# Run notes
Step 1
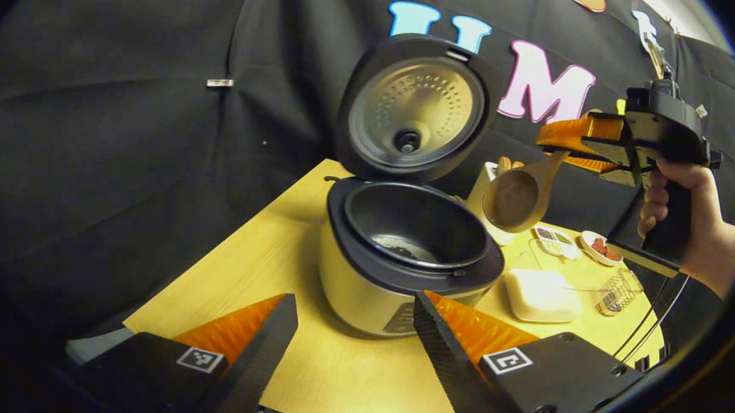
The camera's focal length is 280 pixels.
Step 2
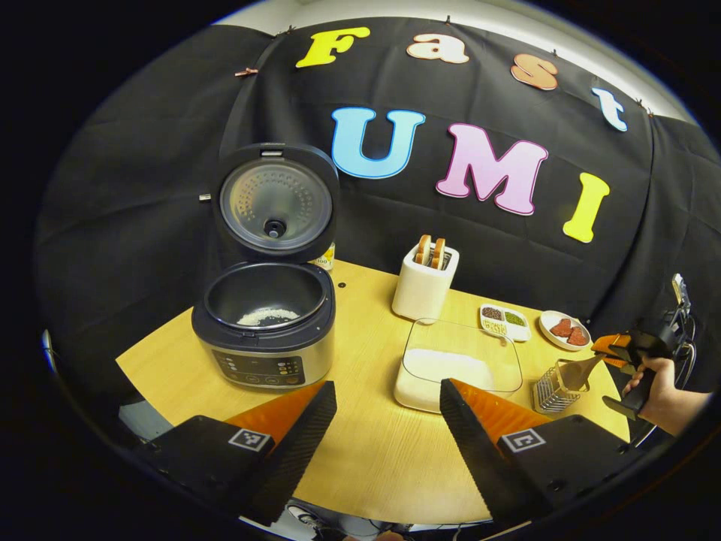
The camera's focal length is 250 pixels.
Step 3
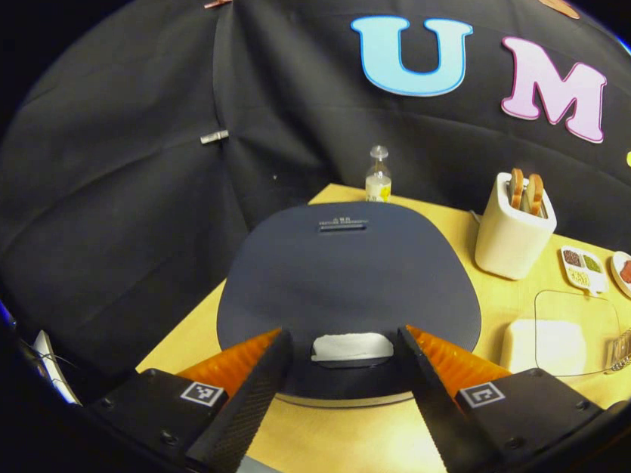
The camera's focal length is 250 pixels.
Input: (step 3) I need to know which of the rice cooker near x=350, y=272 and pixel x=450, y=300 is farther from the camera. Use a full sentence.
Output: Ranking the rice cooker near x=350, y=272 and pixel x=450, y=300 by depth, the farther comes out as the rice cooker near x=350, y=272.
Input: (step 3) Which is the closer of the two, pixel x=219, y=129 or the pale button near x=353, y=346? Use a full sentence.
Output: Of pixel x=219, y=129 and the pale button near x=353, y=346, the lower depth value goes to the pale button near x=353, y=346.
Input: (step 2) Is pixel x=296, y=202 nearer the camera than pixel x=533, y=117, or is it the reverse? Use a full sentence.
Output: From the camera's viewpoint, the closer of pixel x=296, y=202 and pixel x=533, y=117 is pixel x=296, y=202.
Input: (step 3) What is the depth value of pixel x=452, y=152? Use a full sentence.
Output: From the lens, pixel x=452, y=152 is about 519mm away.
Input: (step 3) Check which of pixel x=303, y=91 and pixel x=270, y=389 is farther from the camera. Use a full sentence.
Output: Between pixel x=270, y=389 and pixel x=303, y=91, the one that lies farther from the camera is pixel x=303, y=91.
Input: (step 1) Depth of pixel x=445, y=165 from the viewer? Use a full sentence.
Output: Pixel x=445, y=165 is at a depth of 436mm.
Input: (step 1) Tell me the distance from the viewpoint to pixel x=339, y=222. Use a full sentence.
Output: The image puts pixel x=339, y=222 at a depth of 317mm.
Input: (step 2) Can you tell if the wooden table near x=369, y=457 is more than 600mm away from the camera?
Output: No
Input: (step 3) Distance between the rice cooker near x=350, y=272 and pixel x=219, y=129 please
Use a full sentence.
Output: The estimated distance from pixel x=219, y=129 to the rice cooker near x=350, y=272 is 781mm.
